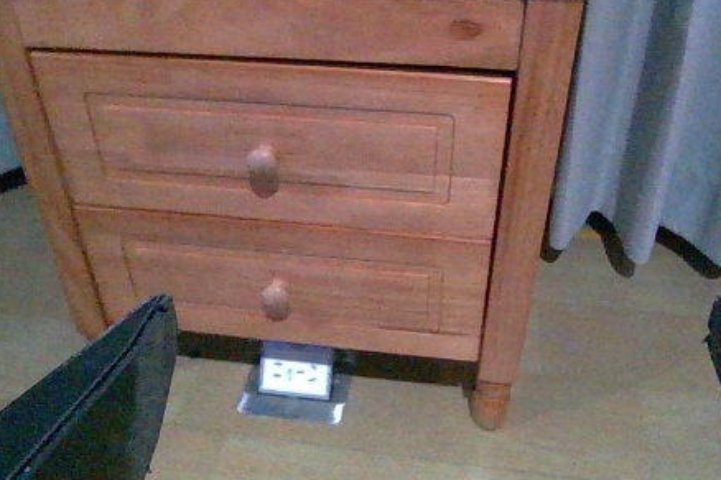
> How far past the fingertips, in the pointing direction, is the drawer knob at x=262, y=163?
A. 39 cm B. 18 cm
A
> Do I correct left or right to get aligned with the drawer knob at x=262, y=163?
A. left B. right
A
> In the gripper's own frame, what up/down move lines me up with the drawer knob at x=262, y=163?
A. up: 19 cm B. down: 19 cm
B
